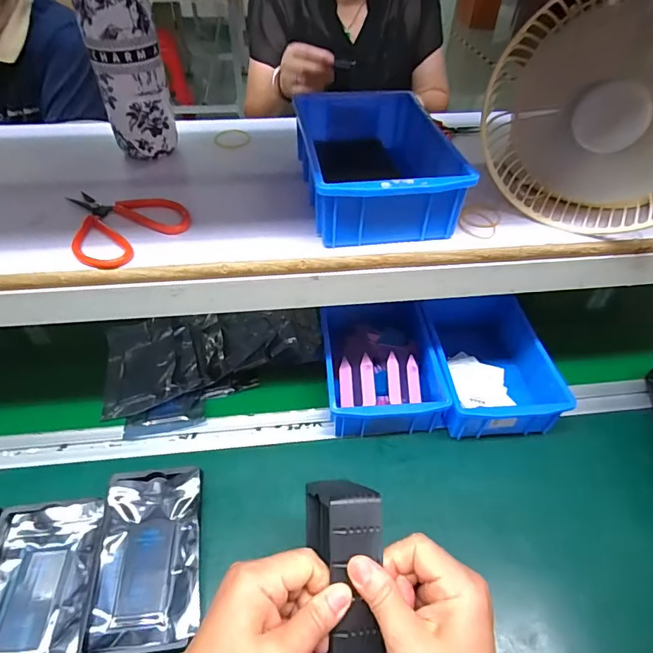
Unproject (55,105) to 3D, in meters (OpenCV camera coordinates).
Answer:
(-0.485, -0.395, 0.797)

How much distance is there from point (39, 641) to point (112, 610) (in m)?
0.057

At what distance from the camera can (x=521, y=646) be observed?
385mm

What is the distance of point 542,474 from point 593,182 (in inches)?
12.59

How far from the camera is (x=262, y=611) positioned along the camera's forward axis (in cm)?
25.9

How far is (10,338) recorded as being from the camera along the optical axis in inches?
25.71

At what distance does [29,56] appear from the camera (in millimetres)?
773

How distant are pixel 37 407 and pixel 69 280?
17.81 inches

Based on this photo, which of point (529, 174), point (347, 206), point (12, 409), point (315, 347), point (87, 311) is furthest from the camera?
point (12, 409)

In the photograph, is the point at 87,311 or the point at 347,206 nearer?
the point at 347,206

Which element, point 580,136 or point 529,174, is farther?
point 529,174

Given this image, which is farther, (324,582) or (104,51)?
(104,51)

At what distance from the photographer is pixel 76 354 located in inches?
29.23

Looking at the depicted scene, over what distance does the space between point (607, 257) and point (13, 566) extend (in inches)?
24.44

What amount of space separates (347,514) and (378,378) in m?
0.242

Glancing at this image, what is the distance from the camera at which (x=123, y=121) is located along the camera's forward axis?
45.7 cm

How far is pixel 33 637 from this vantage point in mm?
371

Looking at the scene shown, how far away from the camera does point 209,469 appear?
492 millimetres

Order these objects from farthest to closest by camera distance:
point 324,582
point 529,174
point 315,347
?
1. point 315,347
2. point 529,174
3. point 324,582

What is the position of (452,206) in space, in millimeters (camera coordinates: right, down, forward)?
(106, -101, 376)

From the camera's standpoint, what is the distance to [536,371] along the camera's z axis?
0.537 metres

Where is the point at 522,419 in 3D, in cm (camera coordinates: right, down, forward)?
(22.0, 10.4, 50.1)

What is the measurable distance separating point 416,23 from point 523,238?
73.6 cm
